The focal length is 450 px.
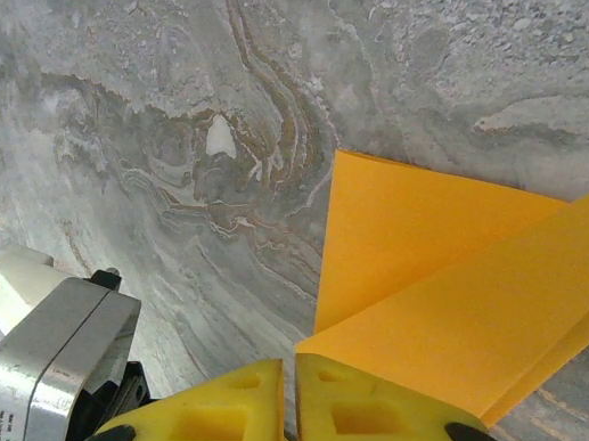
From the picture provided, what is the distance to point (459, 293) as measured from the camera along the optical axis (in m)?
0.111

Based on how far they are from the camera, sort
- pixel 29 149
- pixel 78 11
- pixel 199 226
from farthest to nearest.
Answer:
pixel 29 149, pixel 78 11, pixel 199 226

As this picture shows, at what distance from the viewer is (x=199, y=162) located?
201 millimetres

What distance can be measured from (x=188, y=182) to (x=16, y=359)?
0.119m

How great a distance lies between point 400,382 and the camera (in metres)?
0.124

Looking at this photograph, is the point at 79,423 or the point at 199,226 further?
the point at 199,226

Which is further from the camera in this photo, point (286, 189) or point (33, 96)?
point (33, 96)

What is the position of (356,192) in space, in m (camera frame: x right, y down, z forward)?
(0.019, -0.009, 0.137)

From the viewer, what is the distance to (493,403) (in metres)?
0.111

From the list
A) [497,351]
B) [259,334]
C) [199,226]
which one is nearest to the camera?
[497,351]

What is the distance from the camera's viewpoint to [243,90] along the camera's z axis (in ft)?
0.568

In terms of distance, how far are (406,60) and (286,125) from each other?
2.00 inches

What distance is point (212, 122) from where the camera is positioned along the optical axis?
0.191m

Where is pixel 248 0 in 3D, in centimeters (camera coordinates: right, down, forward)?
(-1.7, -8.3, 16.5)

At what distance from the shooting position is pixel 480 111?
0.110m

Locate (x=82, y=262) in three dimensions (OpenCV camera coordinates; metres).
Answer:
(-0.158, 0.031, 0.328)

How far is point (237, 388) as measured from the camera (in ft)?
0.252

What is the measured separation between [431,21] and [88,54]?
24.0 cm

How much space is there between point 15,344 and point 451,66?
128 mm

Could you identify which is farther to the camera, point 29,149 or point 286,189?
point 29,149

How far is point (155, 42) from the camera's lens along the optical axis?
0.217 metres
